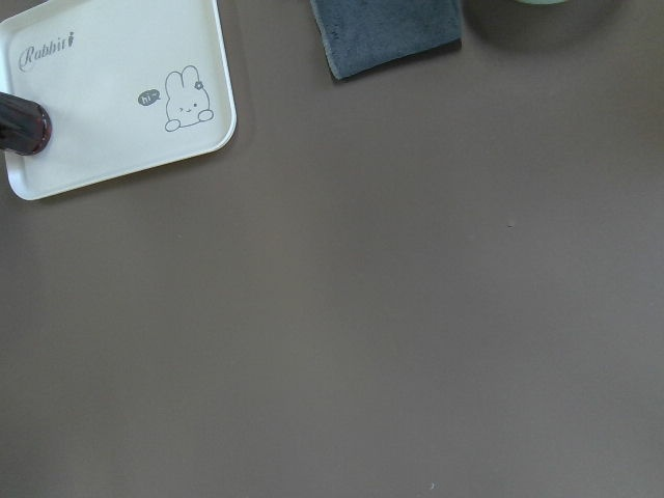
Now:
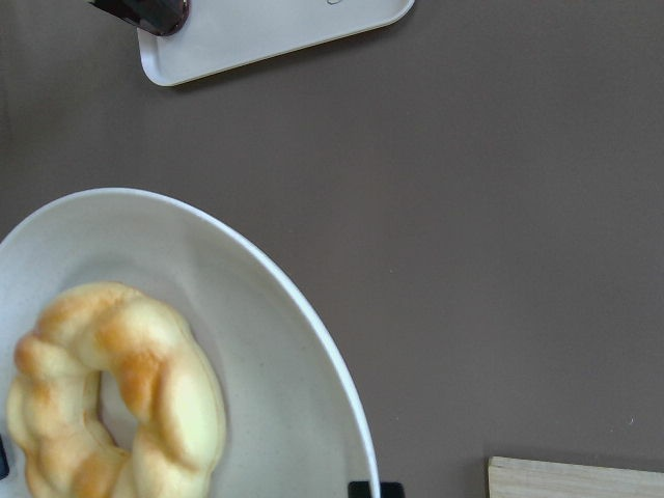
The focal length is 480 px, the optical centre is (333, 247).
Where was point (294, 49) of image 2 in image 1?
[138, 169]
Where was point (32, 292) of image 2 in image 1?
out of view
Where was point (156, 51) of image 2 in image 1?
[23, 168]
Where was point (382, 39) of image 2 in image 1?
[210, 162]
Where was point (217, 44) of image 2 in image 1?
[75, 163]
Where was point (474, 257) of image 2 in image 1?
[295, 348]
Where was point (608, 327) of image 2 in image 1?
[402, 405]
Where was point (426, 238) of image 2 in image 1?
[256, 332]
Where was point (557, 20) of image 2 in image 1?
[342, 150]
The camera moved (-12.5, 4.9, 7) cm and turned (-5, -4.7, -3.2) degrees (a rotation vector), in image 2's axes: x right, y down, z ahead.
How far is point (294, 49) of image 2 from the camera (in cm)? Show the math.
Match in image 1: (138, 169)
Lens distortion: small
With the camera's turn undone = (138, 169) rotated by (5, 4.7, 3.2) degrees = (185, 119)
Disparity in x = 185 - 294 = -109 px
Pixels from centre = 185 - 333 = -148 px
Depth = (focal length × move right - pixels from centre × move ahead) / disparity = (480 × (-12.5) - (-148) × 7) / (-109) = (-6000 - (-1036)) / (-109) = -4964 / (-109) = 45.5 cm
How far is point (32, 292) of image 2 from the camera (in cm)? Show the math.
Match in image 1: out of view, so can't triangulate
Depth ≈ 20.8 cm
